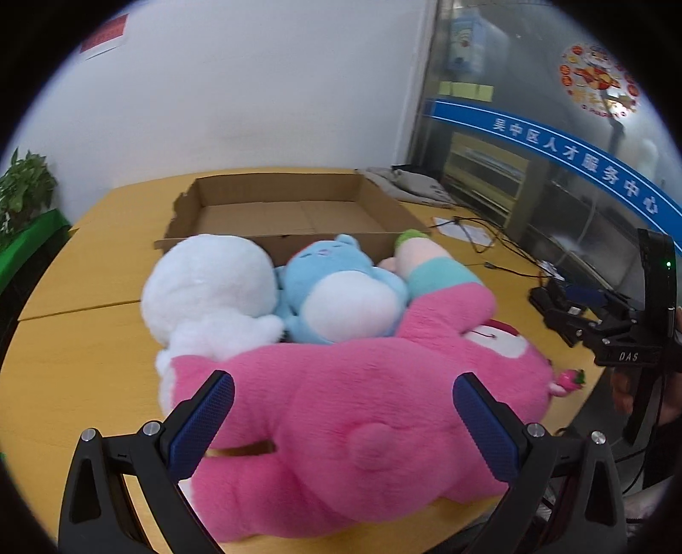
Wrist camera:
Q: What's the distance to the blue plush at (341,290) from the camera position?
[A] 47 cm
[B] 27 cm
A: B
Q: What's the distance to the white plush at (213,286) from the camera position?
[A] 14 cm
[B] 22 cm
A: B
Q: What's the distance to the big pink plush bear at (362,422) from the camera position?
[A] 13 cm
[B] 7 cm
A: A
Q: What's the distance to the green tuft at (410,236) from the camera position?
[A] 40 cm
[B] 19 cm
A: A
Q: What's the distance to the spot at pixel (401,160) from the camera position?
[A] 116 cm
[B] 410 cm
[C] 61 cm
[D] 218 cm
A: A
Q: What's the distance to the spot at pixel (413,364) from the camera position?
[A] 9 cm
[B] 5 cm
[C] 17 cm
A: C
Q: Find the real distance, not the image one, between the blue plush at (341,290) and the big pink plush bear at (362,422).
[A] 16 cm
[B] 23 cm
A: A
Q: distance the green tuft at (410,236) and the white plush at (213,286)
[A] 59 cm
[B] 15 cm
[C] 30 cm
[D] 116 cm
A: C
